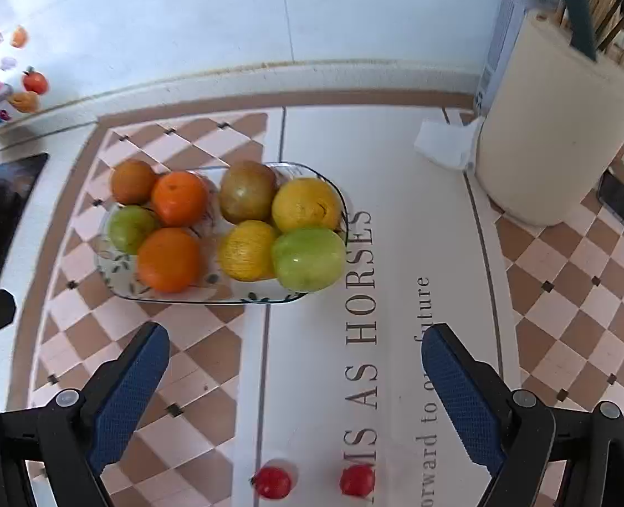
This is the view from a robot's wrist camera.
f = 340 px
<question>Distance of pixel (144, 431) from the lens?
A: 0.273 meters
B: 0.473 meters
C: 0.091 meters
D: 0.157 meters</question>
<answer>A</answer>
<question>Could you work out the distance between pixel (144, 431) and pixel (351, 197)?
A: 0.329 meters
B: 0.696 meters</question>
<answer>A</answer>
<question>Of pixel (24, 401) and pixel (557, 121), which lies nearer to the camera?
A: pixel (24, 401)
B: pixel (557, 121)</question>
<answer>B</answer>
